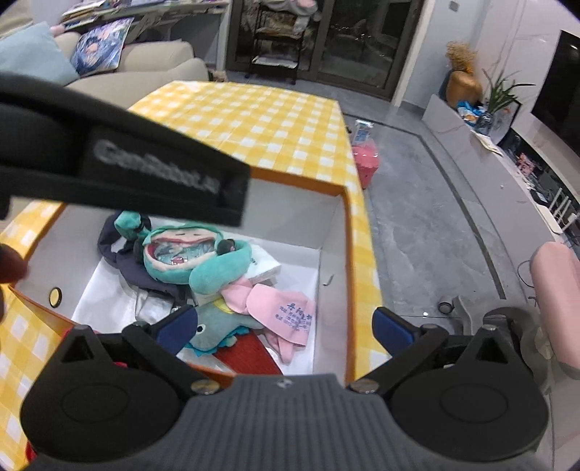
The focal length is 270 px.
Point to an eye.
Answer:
(201, 329)

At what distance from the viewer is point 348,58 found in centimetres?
203.9

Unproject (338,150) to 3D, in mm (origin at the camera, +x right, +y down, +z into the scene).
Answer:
(112, -201, 551)

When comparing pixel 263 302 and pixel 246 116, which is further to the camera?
pixel 246 116

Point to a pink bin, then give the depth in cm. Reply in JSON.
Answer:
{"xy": [365, 161], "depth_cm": 104.3}

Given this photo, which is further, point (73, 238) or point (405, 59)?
point (405, 59)

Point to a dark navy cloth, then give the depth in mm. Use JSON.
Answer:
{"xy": [119, 257], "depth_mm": 272}

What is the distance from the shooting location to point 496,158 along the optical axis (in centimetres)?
117.5

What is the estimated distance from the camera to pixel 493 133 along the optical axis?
1356mm

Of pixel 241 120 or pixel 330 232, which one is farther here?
pixel 241 120

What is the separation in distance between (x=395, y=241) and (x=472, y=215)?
64.9 cm

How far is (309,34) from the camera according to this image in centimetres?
182.7

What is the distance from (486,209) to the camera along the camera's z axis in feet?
4.15

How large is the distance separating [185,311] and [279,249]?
22.9cm

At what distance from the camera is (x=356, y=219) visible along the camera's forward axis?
416 millimetres

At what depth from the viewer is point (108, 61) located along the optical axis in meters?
0.78

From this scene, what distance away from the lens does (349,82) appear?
2167 millimetres

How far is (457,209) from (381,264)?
0.70 metres

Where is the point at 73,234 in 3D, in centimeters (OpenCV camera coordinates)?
(-22.8, -1.0, 22.5)

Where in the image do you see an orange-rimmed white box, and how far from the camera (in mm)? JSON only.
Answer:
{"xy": [345, 254], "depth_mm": 234}

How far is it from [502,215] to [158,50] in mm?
1908
